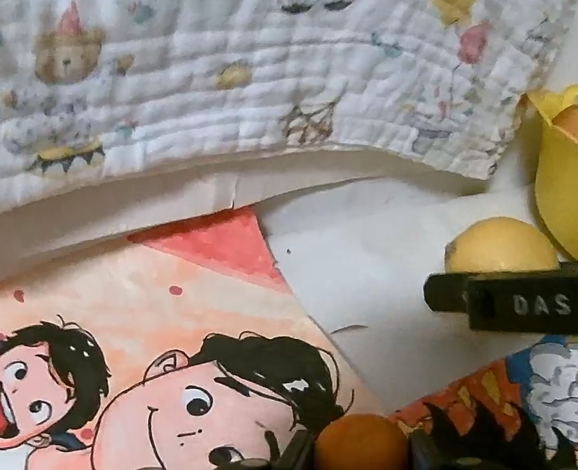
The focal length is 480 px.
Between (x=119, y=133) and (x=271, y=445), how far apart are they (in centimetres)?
15.4

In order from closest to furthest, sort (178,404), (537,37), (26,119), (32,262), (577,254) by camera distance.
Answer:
1. (26,119)
2. (178,404)
3. (32,262)
4. (537,37)
5. (577,254)

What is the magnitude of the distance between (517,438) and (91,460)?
0.635 ft

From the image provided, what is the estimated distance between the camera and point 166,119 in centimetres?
21.2

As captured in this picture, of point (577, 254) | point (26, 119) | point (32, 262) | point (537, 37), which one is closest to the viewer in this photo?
point (26, 119)

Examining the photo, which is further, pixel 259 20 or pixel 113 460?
pixel 259 20

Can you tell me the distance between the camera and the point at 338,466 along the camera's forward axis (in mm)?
118

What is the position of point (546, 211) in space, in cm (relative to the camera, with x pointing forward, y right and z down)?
(30.3, 18.3, -2.3)

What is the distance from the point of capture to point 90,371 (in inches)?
8.38

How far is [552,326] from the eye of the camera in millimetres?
130

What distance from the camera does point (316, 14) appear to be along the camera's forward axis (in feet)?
0.704

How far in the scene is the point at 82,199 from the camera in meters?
0.220

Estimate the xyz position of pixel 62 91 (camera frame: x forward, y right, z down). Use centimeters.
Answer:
(17.9, -9.7, -6.5)

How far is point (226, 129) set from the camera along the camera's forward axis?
0.229 m

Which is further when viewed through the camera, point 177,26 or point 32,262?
point 32,262

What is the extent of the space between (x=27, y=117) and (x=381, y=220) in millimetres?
234

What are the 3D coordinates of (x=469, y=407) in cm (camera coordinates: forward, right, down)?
(19.8, 8.4, 8.0)

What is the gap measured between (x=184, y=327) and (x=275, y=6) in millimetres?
165

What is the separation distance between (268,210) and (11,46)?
0.618ft

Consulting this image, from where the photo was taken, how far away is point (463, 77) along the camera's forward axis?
0.258 meters

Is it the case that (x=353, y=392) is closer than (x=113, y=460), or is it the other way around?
(x=113, y=460)

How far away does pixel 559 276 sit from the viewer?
0.421 ft

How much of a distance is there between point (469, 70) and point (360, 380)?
190mm
